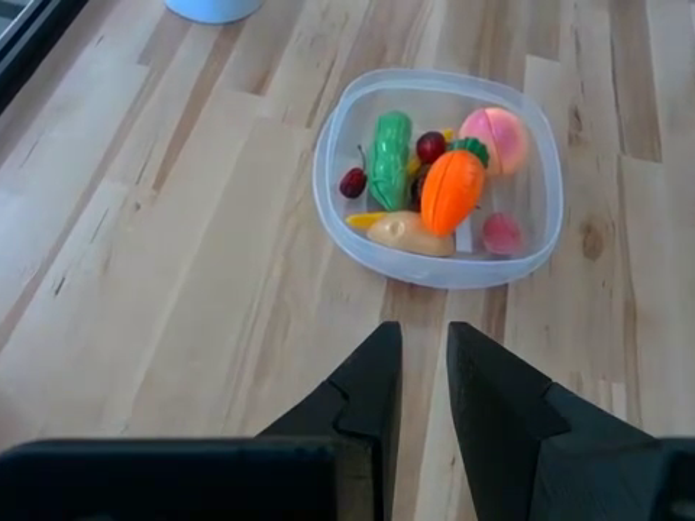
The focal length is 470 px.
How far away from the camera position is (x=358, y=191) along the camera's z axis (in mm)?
345

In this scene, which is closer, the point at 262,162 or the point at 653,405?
the point at 653,405

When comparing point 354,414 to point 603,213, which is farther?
point 603,213

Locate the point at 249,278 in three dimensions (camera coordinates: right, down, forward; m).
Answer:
(-0.066, 0.012, 0.327)

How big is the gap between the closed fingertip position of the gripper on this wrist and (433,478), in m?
0.201

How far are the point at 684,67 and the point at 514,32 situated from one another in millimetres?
182

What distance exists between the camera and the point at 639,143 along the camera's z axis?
0.400 meters

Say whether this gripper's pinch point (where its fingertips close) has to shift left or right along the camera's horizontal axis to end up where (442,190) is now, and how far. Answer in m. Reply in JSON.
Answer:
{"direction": "right", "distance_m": 0.042}

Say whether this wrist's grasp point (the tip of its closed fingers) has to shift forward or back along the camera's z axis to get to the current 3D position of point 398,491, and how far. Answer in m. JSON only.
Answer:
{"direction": "forward", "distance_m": 0.162}

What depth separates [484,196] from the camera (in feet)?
1.179

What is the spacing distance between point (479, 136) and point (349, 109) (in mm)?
96

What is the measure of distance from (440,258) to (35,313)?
10.13 inches

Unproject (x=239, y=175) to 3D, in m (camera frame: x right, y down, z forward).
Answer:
(-0.081, -0.064, 0.365)

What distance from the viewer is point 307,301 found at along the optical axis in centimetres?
32.1

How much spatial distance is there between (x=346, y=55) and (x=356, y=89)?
0.098 m

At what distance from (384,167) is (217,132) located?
0.466ft

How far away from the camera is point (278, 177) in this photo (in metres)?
0.366

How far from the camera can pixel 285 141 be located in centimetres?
38.2

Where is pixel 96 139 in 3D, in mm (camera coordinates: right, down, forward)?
(-190, -92, 374)

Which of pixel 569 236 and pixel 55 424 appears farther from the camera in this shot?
pixel 569 236

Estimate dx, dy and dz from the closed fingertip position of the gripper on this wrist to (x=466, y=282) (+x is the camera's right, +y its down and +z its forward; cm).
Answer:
(5.4, -0.6, 17.8)

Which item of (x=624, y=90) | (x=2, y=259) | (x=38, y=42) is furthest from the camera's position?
(x=624, y=90)

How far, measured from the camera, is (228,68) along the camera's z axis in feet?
1.360

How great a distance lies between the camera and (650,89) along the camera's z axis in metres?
0.435

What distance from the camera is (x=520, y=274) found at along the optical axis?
11.38 inches

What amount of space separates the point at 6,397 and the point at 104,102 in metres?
0.231

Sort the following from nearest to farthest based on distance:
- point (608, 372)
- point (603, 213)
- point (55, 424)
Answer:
point (55, 424) < point (608, 372) < point (603, 213)
